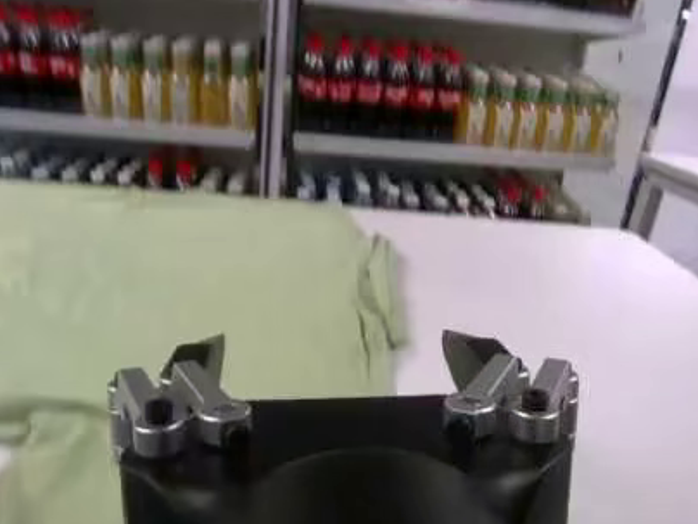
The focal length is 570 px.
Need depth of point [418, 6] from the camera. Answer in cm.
139.8
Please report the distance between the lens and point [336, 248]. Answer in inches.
23.2
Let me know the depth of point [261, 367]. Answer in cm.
39.4
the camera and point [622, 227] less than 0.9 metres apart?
no
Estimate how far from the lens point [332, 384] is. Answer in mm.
383
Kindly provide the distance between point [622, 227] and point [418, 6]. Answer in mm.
818
